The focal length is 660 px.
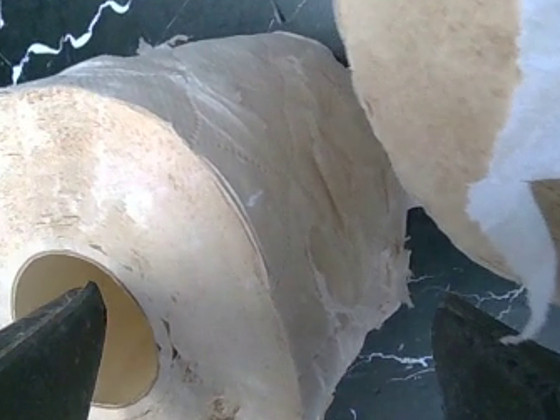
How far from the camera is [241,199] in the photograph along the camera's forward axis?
124 millimetres

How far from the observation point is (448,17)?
9.8 centimetres

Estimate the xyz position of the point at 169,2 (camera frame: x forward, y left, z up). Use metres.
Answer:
(0.229, 0.038, 0.072)

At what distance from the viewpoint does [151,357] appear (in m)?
0.146

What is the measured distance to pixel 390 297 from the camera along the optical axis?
0.193m

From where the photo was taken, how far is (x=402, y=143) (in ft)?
0.349

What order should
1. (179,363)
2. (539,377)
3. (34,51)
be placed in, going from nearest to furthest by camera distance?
(539,377), (179,363), (34,51)

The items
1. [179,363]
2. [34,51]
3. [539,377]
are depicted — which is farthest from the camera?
[34,51]

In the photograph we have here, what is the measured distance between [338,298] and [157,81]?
0.060m

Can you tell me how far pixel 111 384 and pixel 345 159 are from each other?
80 millimetres

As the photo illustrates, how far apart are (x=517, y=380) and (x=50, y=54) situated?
21.8 centimetres

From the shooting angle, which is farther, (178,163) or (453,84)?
(178,163)

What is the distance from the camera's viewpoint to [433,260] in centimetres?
22.5

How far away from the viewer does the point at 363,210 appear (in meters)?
0.168

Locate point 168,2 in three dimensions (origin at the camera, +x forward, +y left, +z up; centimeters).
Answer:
(22.9, 3.9, 7.2)

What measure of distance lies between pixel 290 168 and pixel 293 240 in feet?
0.057

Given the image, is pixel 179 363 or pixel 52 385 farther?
pixel 179 363

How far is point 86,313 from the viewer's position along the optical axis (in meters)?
0.138

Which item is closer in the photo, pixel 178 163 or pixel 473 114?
pixel 473 114

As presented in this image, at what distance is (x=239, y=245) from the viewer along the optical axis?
12.6cm

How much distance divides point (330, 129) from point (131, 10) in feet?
0.350

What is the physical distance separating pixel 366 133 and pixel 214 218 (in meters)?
0.078

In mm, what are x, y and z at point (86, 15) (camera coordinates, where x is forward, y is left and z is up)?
(243, 72, 72)
